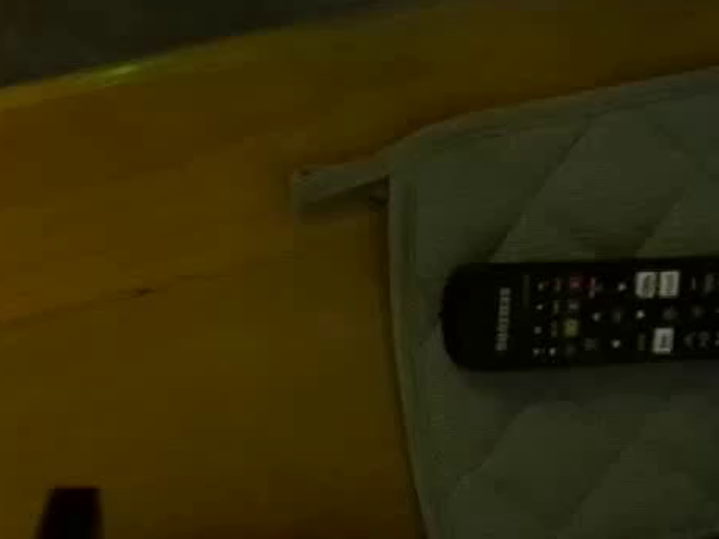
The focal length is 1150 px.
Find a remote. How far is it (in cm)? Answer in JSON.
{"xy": [636, 310], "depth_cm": 47.3}
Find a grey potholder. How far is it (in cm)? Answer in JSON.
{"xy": [580, 464], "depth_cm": 51.3}
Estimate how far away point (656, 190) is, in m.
0.484
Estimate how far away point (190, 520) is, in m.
0.491
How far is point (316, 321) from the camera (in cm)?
47.6
